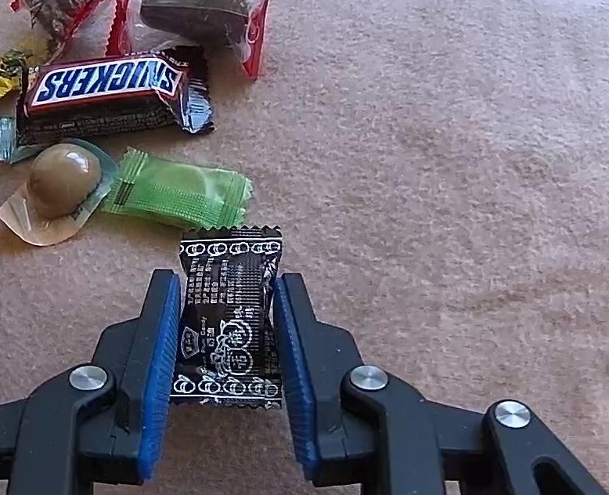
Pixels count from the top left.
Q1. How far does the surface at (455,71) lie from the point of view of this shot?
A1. Estimated at 17.5 cm.

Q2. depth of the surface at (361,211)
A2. Its depth is about 15.4 cm.

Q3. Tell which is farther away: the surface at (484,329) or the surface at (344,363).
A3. The surface at (484,329) is more distant.

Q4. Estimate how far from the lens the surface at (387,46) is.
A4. 18.4 cm.

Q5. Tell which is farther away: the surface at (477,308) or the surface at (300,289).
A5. That would be the surface at (477,308).

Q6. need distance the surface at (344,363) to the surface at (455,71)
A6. They're about 13.4 cm apart.

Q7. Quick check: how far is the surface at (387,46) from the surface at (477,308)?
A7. That's roughly 11.1 cm.

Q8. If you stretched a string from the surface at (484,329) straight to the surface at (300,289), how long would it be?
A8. Best guess: 6.0 cm.

